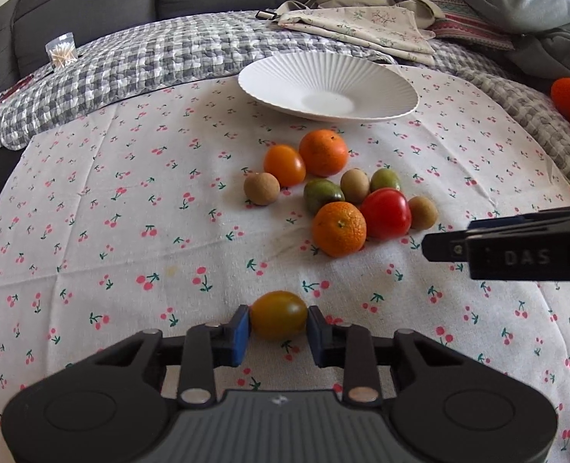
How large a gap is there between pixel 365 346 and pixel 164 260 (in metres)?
0.16

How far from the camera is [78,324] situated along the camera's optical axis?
6.22 inches

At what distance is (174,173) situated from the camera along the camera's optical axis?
0.26 meters

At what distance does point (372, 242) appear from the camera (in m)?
0.20

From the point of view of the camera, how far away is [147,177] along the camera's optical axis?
253 mm

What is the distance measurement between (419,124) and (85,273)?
393mm

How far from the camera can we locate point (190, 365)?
0.07 m

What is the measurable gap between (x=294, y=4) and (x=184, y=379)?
2.773 ft

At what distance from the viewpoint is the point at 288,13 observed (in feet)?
1.55

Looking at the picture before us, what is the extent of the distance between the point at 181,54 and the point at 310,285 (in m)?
0.41

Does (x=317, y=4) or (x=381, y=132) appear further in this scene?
(x=317, y=4)

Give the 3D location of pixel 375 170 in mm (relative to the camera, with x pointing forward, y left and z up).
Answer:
(257, -85, 58)

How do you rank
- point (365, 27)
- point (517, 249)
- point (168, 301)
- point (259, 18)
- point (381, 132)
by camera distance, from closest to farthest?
point (517, 249) → point (168, 301) → point (381, 132) → point (365, 27) → point (259, 18)

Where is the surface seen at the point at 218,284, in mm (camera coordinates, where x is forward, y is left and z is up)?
(183, 44, -35)

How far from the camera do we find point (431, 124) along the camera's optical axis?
322 millimetres

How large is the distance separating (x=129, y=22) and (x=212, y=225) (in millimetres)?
877

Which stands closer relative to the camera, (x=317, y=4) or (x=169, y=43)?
(x=169, y=43)

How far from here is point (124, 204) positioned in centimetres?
23.1

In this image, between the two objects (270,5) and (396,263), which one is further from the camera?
(270,5)

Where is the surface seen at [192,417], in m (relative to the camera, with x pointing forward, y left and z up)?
(0.050, 0.020, -0.040)

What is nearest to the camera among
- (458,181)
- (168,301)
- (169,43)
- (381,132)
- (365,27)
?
(168,301)

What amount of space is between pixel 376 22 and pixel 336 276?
2.004 ft

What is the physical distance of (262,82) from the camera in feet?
1.04
